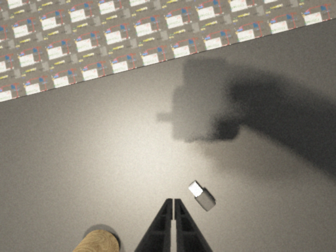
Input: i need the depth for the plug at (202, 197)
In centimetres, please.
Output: 24.8
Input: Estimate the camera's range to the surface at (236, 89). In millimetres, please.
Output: 259
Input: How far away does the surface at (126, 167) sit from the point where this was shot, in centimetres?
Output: 26.8
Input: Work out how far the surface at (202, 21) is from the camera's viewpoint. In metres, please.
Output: 0.880
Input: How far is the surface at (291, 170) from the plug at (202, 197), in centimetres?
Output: 12.5
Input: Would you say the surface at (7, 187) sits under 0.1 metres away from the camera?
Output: no
